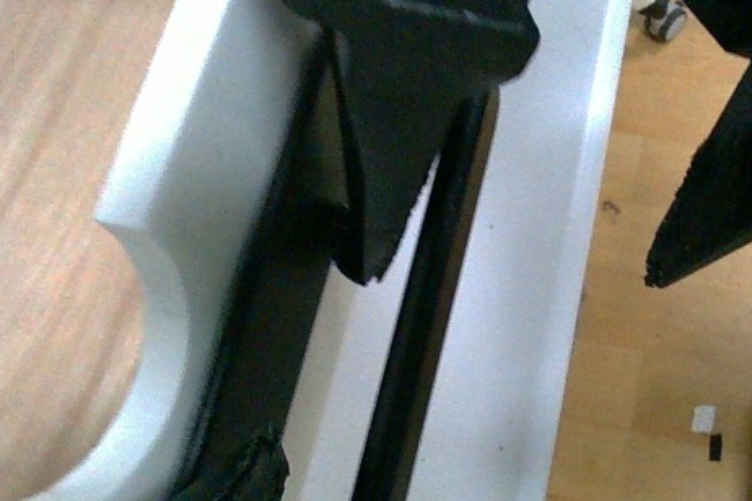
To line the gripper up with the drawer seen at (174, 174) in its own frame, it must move 41 mm up.
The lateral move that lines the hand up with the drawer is 49 mm to the left.
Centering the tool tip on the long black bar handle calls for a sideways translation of 21 mm to the left.
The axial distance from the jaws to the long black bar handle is 10 mm.
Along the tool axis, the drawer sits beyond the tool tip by 6 mm.
